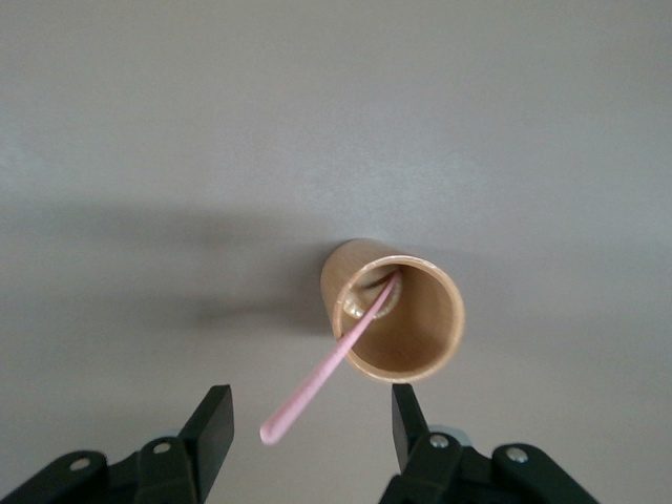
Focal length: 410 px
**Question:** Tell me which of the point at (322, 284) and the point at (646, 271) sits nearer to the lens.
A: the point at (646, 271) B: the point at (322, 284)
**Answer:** B

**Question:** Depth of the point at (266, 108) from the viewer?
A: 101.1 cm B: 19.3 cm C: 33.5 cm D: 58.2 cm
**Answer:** C

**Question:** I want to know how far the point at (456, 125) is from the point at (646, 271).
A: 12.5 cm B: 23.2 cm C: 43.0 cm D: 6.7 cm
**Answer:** B

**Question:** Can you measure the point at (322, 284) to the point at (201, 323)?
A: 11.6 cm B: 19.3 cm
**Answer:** A

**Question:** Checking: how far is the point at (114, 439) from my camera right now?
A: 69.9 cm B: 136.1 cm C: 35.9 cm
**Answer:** C

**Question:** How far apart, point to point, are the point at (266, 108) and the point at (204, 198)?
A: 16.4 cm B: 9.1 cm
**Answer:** B

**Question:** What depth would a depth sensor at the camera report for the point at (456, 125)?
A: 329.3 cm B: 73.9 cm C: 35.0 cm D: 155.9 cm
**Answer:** C

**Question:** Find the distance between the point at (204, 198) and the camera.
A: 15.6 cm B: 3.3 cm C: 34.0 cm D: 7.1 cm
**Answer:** C

